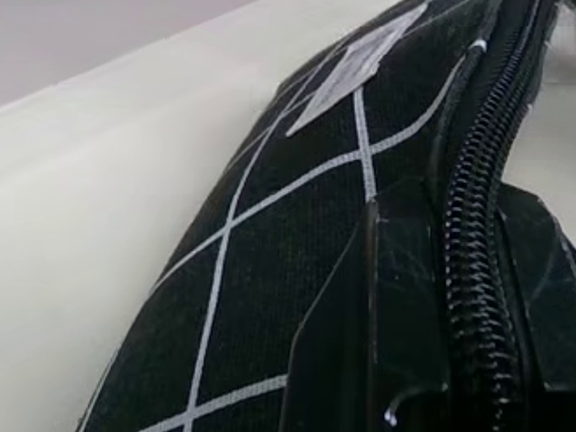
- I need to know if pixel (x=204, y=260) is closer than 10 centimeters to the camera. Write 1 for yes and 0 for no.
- 0
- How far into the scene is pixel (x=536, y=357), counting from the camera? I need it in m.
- Roughly 0.06 meters from the viewpoint.
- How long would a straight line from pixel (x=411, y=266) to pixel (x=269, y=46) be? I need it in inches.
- It comes to 11 inches.
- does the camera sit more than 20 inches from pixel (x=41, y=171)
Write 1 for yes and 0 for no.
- 0
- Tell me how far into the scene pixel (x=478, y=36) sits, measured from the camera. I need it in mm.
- Somewhere near 119 millimeters.
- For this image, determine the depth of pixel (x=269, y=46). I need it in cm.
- Around 33 centimeters.
